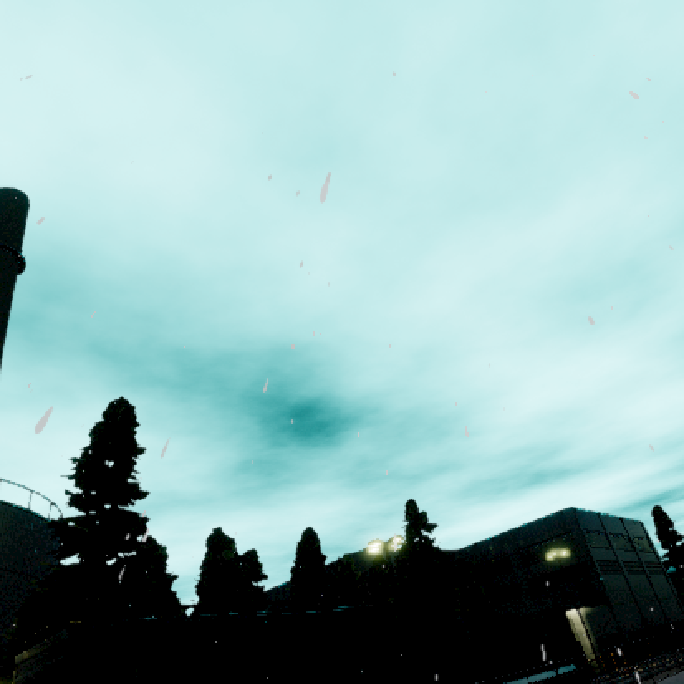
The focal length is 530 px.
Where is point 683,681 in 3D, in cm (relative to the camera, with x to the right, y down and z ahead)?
(1673, 1681, 2482)

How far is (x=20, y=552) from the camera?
87.0ft

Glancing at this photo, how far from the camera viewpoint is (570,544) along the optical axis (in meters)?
56.1

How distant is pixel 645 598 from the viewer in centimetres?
5920

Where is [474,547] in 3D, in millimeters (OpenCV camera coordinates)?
(16435, 25770, 63748)

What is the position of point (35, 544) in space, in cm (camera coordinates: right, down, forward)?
(-1573, 1069, 2774)

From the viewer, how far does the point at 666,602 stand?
63.7 metres

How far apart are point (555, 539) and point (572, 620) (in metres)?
11.7

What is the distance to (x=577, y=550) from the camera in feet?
182

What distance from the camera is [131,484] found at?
24.8m

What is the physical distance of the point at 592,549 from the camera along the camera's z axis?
2194 inches

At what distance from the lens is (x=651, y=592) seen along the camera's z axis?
61.8 metres

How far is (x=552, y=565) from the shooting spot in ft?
186
